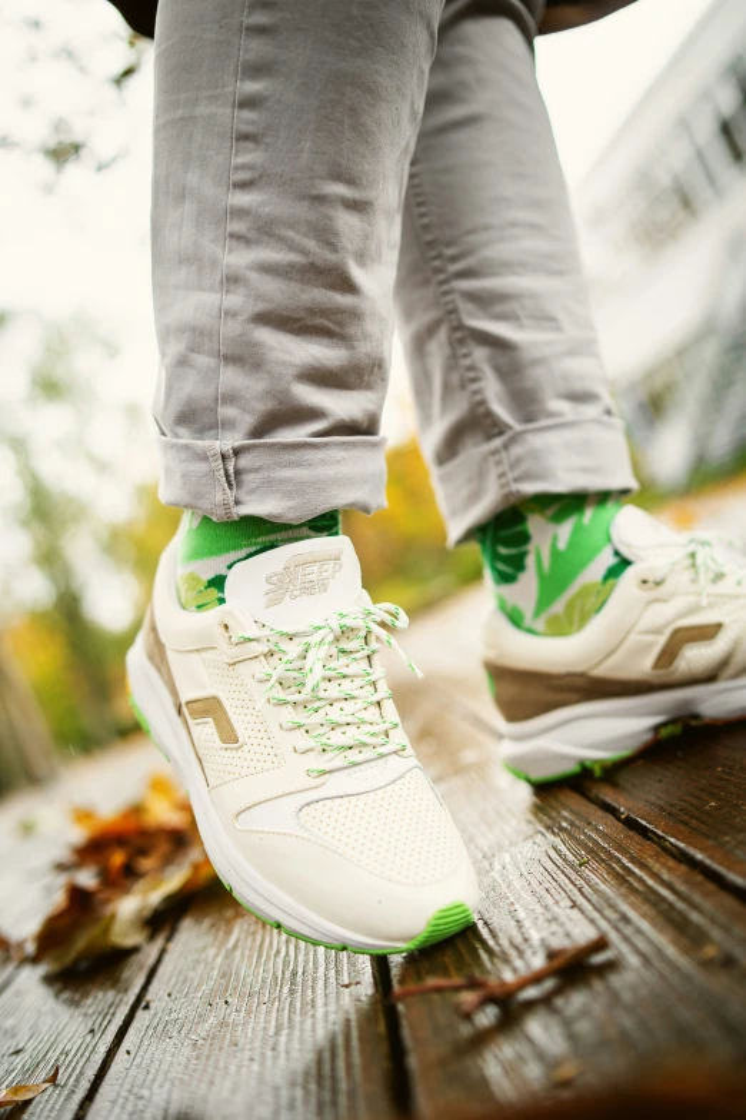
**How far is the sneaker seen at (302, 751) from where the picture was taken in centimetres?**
64.5 cm.

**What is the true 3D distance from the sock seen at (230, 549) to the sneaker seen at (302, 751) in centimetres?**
14.3 cm.

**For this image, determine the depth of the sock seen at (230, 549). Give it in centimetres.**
69.4 cm.

